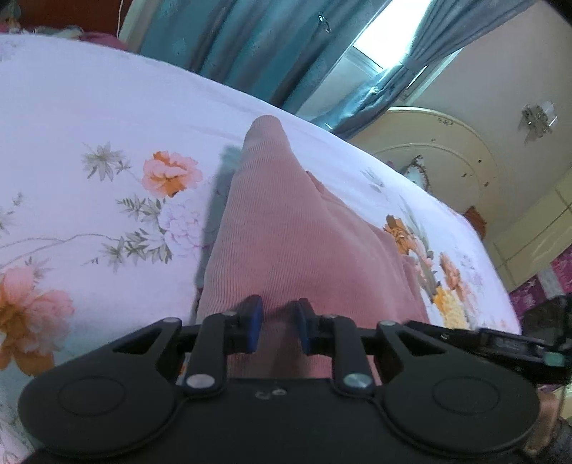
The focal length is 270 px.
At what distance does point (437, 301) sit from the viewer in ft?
1.212

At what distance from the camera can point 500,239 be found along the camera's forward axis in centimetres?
210.3

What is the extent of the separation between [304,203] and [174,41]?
121.9 cm

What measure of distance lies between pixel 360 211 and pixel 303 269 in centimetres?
23.2

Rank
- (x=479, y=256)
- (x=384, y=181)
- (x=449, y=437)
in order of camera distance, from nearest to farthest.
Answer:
1. (x=449, y=437)
2. (x=384, y=181)
3. (x=479, y=256)

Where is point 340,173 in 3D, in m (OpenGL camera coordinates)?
(0.099, 0.114, -0.414)

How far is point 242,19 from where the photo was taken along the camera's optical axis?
0.857 meters

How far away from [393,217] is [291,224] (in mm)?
313

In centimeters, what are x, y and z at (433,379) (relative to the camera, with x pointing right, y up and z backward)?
(4.1, -3.6, -5.6)

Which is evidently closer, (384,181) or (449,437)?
(449,437)

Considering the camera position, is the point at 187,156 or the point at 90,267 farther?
the point at 187,156

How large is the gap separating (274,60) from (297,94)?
208 millimetres

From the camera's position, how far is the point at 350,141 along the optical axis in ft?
4.593

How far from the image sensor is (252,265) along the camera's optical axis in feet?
0.547

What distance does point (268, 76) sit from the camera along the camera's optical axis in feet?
3.555

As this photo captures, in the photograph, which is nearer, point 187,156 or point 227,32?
point 187,156

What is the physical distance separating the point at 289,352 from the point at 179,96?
344 millimetres

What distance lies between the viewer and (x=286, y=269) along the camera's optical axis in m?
0.172

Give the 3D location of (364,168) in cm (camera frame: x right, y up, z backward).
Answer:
(16.2, 14.5, -48.1)

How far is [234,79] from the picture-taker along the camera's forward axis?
3.564 ft

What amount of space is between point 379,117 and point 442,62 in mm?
576

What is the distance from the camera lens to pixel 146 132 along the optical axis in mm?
236

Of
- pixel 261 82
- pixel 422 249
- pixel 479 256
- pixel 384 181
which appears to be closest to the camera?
pixel 422 249
